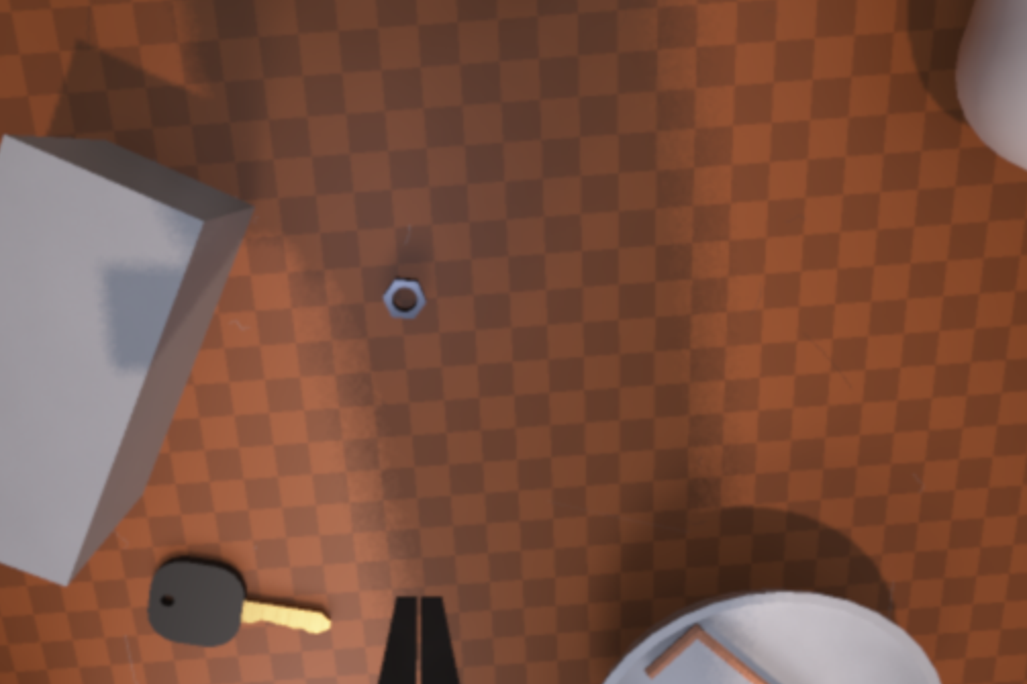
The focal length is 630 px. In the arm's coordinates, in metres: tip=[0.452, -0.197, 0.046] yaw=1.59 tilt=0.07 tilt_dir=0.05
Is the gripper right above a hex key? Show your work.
Hex key: at (734, 664)
Where the gripper would land: (419, 506)
Gap right in the picture ≈ 0.090 m
Gap up in the picture ≈ -0.045 m
Picture right, in the arm's axes = (cos(yaw), sin(yaw)) = (cos(1.59), sin(1.59)) = (-0.019, 1.000)
Picture up, in the arm's axes = (-sin(yaw), cos(yaw)) = (-1.000, -0.019)
Move = gap right * picture right + gap up * picture up = 0.090 * (-0.019, 1.000) + (-0.045) * (-1.000, -0.019) = (0.043, 0.091) m
Target = tip + move = (0.452, -0.197) + (0.043, 0.091) = (0.495, -0.106) m
Distance to move = sqrt(0.043^2 + 0.091^2) = 0.101 m
Lined up (within 0.02 m)? 0.101 >= 0.02, so no
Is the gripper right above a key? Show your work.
Key: at (215, 603)
Where the gripper would land: (419, 506)
Gap right in the picture ≈ -0.059 m
Gap up in the picture ≈ -0.029 m
Picture right, in the arm's axes = (cos(yaw), sin(yaw)) = (cos(1.59), sin(1.59)) = (-0.019, 1.000)
Picture up, in the arm's axes = (-sin(yaw), cos(yaw)) = (-1.000, -0.019)
Move = gap right * picture right + gap up * picture up = -0.059 * (-0.019, 1.000) + (-0.029) * (-1.000, -0.019) = (0.030, -0.058) m
Target = tip + move = (0.452, -0.197) + (0.030, -0.058) = (0.482, -0.255) m
Distance to move = sqrt(0.030^2 + (-0.058)^2) = 0.065 m
Lined up (within 0.02 m)? 0.065 >= 0.02, so no
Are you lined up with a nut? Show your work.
Nut: at (399, 309)
Where the gripper would land: (419, 506)
Gap right in the picture ≈ -0.006 m
Gap up in the picture ≈ 0.058 m
Picture right, in the arm's axes = (cos(yaw), sin(yaw)) = (cos(1.59), sin(1.59)) = (-0.019, 1.000)
Picture up, in the arm's axes = (-sin(yaw), cos(yaw)) = (-1.000, -0.019)
Move = gap right * picture right + gap up * picture up = -0.006 * (-0.019, 1.000) + 0.058 * (-1.000, -0.019) = (-0.058, -0.007) m
Target = tip + move = (0.452, -0.197) + (-0.058, -0.007) = (0.394, -0.204) m
Distance to move = sqrt((-0.058)^2 + (-0.007)^2) = 0.058 m
Lined up (within 0.02 m)? 0.058 >= 0.02, so no
